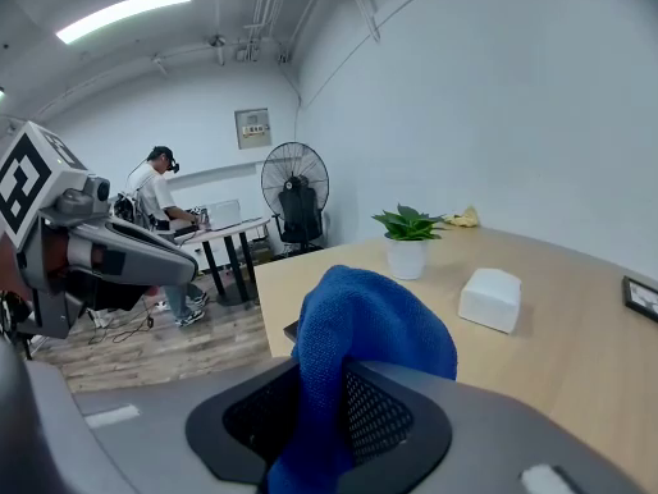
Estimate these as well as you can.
Looking at the fan near (293, 173), how wide is it?
about 69.8cm
How far is the potted green plant near (410, 229) located from the blue cloth near (362, 316)?
about 31.7cm
Please tell me how long the fan near (293, 173) is.
about 114.3cm
